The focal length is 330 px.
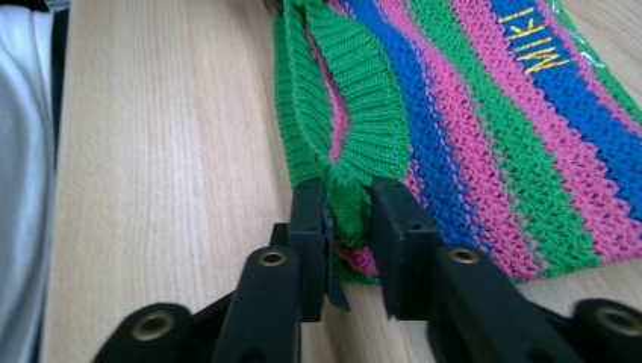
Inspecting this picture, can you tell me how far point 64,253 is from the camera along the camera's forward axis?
11.9cm

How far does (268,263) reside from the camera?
67mm

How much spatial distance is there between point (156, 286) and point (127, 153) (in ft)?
0.191

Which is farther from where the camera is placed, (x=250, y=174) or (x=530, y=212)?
(x=250, y=174)

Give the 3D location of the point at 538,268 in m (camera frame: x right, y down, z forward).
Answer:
(0.063, 0.025, 0.094)

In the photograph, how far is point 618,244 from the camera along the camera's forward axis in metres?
0.091

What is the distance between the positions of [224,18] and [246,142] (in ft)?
0.253

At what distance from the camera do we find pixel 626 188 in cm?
9.5

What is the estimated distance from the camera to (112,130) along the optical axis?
0.463 feet

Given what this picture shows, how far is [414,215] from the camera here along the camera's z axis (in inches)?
3.08

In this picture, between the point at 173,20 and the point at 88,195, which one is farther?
the point at 173,20

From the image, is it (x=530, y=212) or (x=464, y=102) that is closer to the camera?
(x=530, y=212)

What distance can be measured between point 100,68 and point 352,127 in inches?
4.96

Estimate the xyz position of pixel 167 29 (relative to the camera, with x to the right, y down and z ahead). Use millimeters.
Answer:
(-78, -78, 166)

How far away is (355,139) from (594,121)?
0.081 meters

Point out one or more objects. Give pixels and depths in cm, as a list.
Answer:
- green rib (356, 114): 12.8 cm

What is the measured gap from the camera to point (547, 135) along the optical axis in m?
0.112

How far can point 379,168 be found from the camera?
0.112 metres
